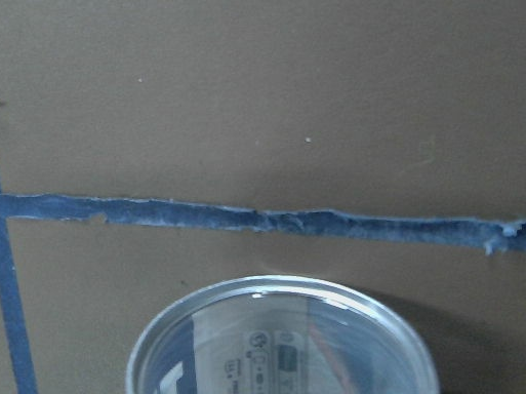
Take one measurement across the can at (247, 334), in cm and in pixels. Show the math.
Actual size ≈ 8.8 cm
Endpoints: (142, 334), (417, 334)
Size in the image = 417 − 142 = 275 px
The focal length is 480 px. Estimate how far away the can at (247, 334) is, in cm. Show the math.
Distance = focal length × actual size ÷ size in the image = 480 × 8.8 ÷ 275 = 15.4 cm
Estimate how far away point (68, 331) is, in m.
0.183
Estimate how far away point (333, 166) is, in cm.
14.1
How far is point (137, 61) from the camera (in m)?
0.149
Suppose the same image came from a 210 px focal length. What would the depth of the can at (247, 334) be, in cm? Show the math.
Distance = focal length × actual size ÷ size in the image = 210 × 8.8 ÷ 275 = 6.7 cm
